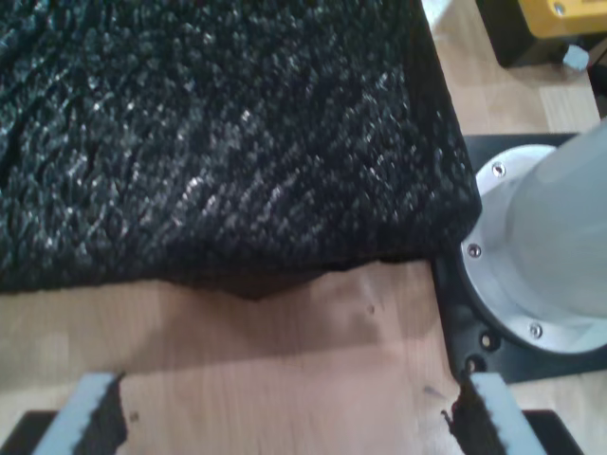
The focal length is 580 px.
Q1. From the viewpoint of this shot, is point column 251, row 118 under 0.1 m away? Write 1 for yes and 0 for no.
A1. 0

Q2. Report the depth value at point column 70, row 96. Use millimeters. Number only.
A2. 203

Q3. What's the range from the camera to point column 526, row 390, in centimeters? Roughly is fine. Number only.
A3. 33

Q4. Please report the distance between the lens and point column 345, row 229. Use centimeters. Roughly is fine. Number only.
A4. 22

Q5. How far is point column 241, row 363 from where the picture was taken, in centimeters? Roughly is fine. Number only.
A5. 29

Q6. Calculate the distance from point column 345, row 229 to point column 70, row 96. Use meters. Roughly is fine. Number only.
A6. 0.11

